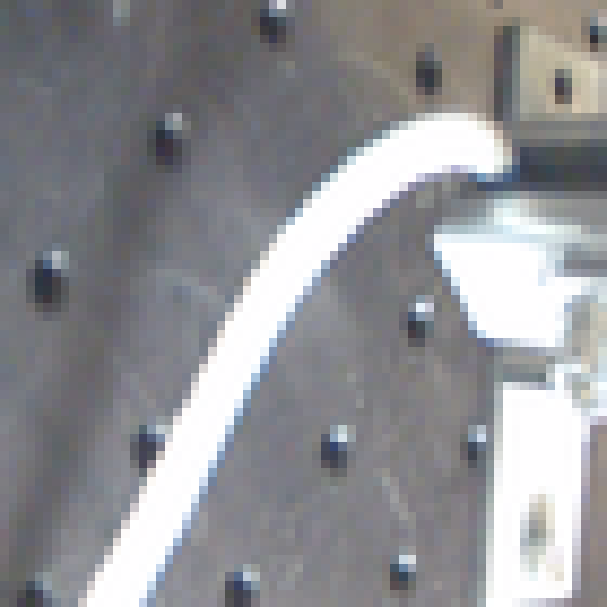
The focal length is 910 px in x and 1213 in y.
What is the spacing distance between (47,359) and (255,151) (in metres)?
0.043

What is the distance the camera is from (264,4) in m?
0.146

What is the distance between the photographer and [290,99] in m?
0.150

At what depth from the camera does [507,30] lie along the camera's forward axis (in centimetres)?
18.2

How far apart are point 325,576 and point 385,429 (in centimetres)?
2.3

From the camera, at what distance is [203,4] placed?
0.457 feet

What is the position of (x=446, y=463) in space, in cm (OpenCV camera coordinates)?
(2.8, 2.3, 17.4)

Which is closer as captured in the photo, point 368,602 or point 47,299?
point 47,299

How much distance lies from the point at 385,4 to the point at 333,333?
4.6 cm

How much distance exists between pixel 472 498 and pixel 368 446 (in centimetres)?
3.0

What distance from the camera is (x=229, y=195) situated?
143 millimetres

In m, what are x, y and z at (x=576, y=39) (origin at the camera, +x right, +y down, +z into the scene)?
(0.062, -0.045, 0.197)

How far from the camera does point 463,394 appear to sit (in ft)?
0.578

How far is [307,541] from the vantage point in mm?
154

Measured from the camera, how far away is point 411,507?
0.553 feet

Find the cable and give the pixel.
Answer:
[273, 325]

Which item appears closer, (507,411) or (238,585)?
(238,585)
